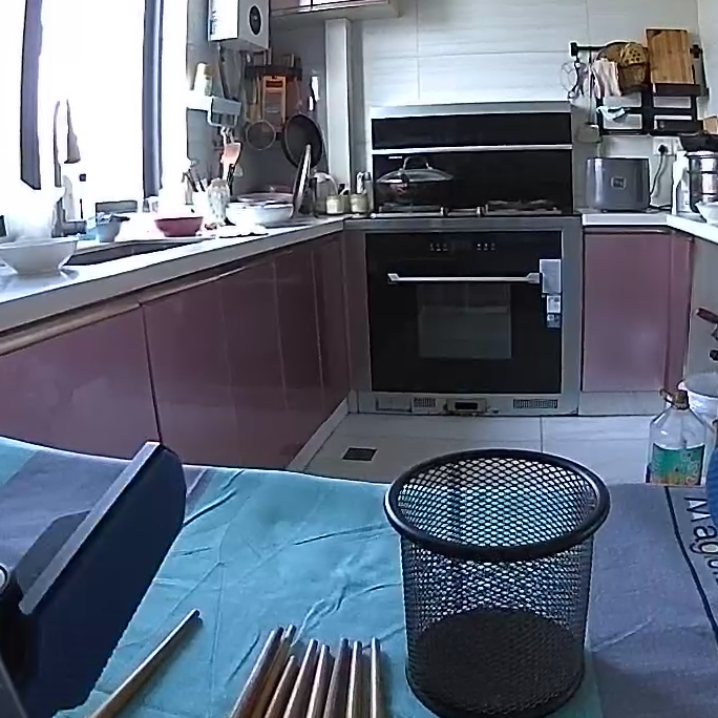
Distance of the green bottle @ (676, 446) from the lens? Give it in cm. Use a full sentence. Measured from the camera, the green bottle @ (676, 446) is 166.7 centimetres away.
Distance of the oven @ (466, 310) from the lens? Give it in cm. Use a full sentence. Measured from the camera, the oven @ (466, 310) is 242.9 centimetres away.
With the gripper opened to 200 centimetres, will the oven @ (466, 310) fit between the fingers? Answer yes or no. yes
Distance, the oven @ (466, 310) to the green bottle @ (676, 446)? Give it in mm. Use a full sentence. The distance separating the oven @ (466, 310) and the green bottle @ (676, 446) is roughly 1004 millimetres.
